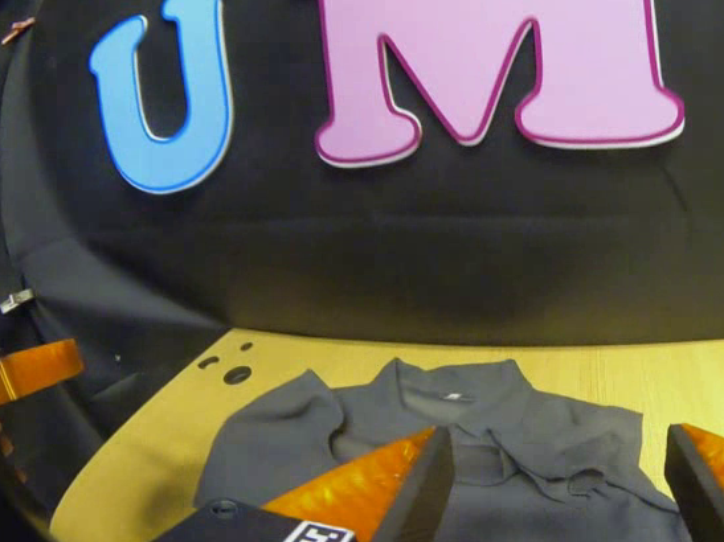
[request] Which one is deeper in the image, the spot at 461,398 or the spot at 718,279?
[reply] The spot at 461,398.
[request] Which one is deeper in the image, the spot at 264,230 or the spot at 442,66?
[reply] The spot at 264,230.
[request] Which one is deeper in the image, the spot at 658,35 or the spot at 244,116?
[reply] The spot at 244,116.
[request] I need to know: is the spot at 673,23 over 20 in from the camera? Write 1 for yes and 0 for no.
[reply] 0
